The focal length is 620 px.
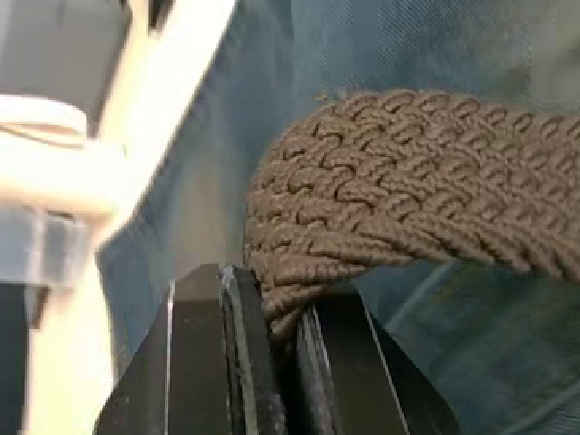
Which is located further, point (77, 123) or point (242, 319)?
point (77, 123)

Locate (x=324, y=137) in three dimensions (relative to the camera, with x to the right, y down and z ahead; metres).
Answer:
(0.004, -0.010, 0.082)

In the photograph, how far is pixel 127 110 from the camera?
612 millimetres

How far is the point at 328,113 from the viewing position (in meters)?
0.085

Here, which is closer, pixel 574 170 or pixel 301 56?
pixel 574 170

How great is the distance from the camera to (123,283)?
0.503 meters

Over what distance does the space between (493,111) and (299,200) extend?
0.093 ft

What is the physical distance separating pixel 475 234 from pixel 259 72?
276mm

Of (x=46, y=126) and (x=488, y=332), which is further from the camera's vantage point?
(x=46, y=126)

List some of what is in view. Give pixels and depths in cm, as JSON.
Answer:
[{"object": "braided belt", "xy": [514, 200], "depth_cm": 7.9}]

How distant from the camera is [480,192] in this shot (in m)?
0.078

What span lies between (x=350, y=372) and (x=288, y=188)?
1.04 inches

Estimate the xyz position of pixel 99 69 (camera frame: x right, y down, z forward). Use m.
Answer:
(-0.209, -0.162, 0.676)

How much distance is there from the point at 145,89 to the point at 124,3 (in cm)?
10.9

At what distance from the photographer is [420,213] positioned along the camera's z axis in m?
0.076

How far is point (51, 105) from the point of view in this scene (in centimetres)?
53.7

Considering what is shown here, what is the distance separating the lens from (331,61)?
247 millimetres

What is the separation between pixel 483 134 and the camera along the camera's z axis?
8.3 cm
